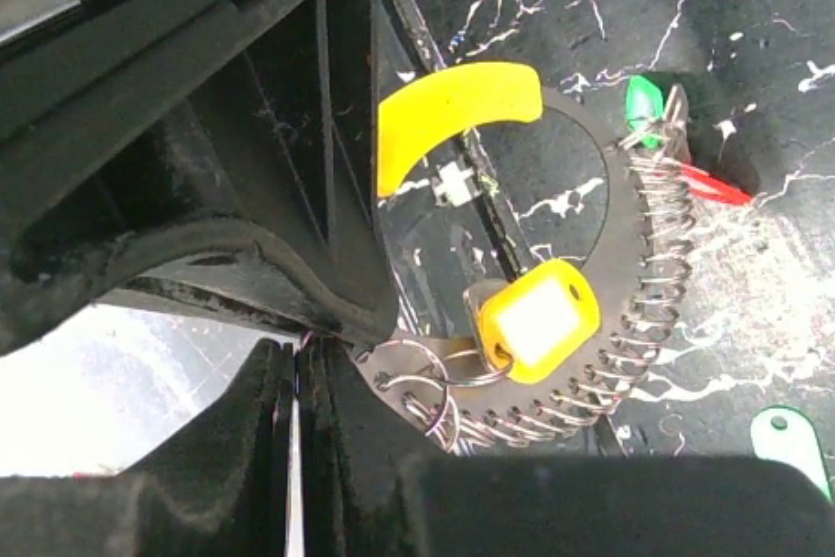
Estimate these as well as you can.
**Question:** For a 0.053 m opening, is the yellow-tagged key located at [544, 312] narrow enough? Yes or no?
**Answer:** yes

